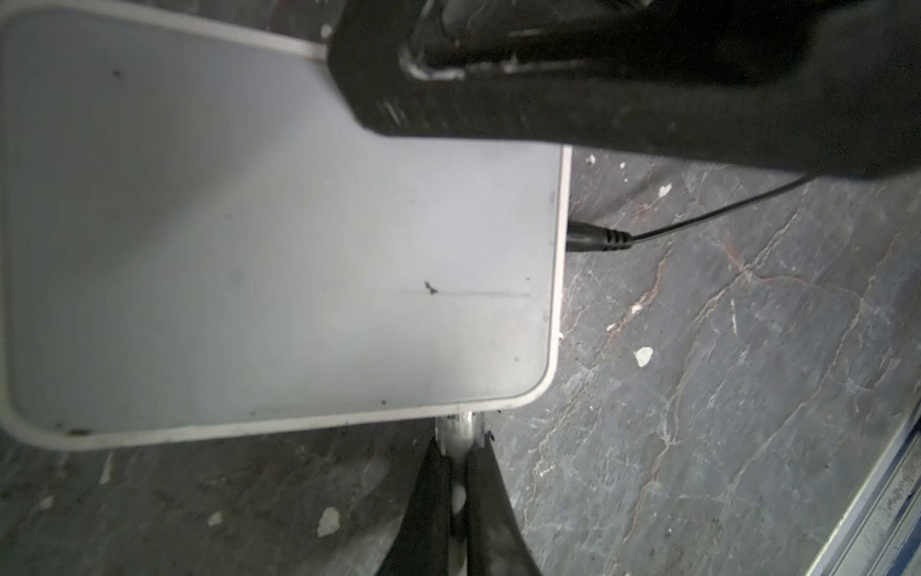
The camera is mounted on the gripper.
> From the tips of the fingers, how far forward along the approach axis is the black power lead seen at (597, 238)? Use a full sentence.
Looking down the gripper's axis, the fingertips are behind the black power lead seen at (597, 238) by 3.0 cm.
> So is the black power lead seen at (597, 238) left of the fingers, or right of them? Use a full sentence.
To line up with the black power lead seen at (597, 238), the gripper must shift right.
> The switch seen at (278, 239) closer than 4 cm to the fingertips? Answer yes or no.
no
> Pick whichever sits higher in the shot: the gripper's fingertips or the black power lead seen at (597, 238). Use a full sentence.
The black power lead seen at (597, 238) is higher in the shot.
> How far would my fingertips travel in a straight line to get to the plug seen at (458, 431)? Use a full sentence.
The straight-line distance between the gripper tips and the plug seen at (458, 431) is 1.7 cm.
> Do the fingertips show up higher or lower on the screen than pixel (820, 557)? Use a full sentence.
The fingertips are higher in the picture.
